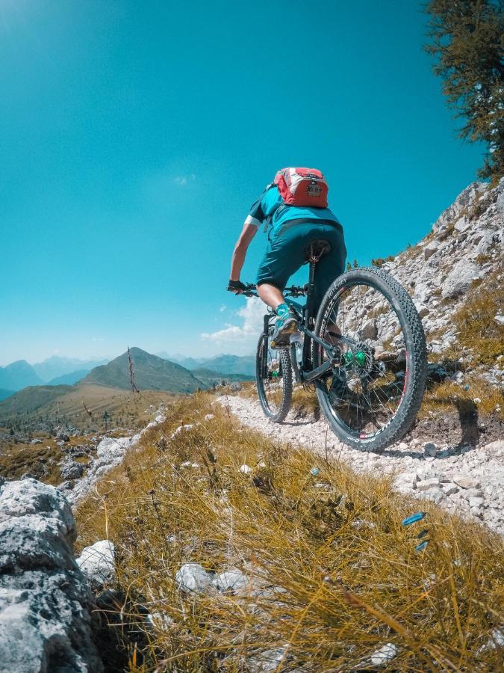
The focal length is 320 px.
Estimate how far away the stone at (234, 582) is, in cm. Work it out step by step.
Edges: (213, 580), (251, 584)
True span ≈ 18.8 cm
Span in the image = √((251 − 213)² + (584 − 580)²) = 38 px
Depth = focal length × true span / span in the image = 320 × 18.8 / 38 = 158.3 cm
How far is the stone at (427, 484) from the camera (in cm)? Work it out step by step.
Edges: (415, 487), (440, 482)
True span ≈ 20.8 cm
Span in the image = √((440 − 415)² + (487 − 482)²) = 25 px
Depth = focal length × true span / span in the image = 320 × 20.8 / 25 = 266.2 cm
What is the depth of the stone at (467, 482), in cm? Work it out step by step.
Edges: (453, 481), (479, 485)
True span ≈ 21.5 cm
Span in the image = √((479 − 453)² + (485 − 481)²) = 26 px
Depth = focal length × true span / span in the image = 320 × 21.5 / 26 = 264.6 cm
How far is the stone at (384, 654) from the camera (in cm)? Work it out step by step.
Edges: (371, 663), (396, 647)
True span ≈ 9.9 cm
Span in the image = √((396 − 371)² + (663 − 647)²) = 30 px
Depth = focal length × true span / span in the image = 320 × 9.9 / 30 = 105.6 cm
